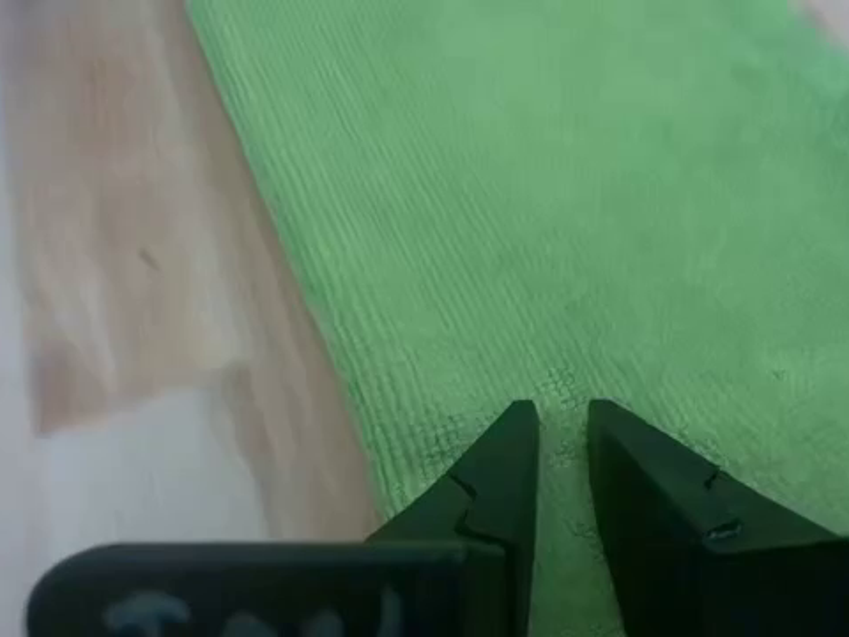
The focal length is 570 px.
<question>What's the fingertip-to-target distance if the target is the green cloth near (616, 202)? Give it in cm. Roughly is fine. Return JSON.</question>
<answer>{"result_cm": 6}</answer>
